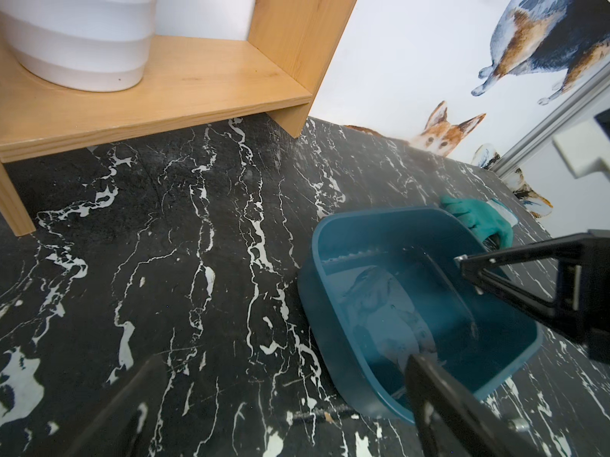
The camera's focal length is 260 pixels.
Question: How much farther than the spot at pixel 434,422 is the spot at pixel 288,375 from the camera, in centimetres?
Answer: 13.0 cm

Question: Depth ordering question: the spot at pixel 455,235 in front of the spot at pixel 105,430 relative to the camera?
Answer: No

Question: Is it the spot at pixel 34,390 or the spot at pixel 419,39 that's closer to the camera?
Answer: The spot at pixel 34,390

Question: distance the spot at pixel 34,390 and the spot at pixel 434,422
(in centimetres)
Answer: 21.4 cm

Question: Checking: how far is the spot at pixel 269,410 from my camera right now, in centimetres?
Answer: 19.1 cm

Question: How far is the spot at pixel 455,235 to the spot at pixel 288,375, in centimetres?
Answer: 27.7 cm

